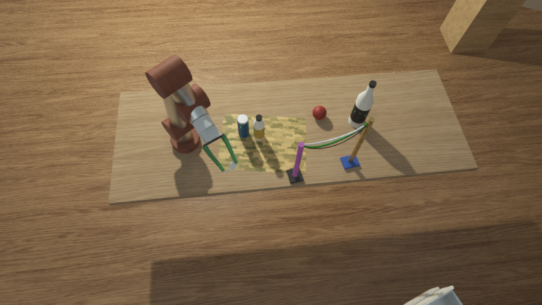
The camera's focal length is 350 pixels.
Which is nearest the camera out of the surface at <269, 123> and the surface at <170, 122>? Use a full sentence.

Checking the surface at <269, 123> against the surface at <170, 122>, the one with less depth is the surface at <170, 122>.

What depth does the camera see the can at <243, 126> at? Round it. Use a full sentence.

The camera is separated from the can at <243, 126> by 1.6 metres.

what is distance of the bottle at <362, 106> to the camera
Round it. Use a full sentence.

Looking through the camera, the bottle at <362, 106> is about 1.6 metres away.

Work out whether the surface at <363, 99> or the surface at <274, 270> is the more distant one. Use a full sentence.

For the surface at <363, 99> versus the surface at <274, 270>, the deeper object is the surface at <274, 270>.

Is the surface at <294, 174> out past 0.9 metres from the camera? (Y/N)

Y

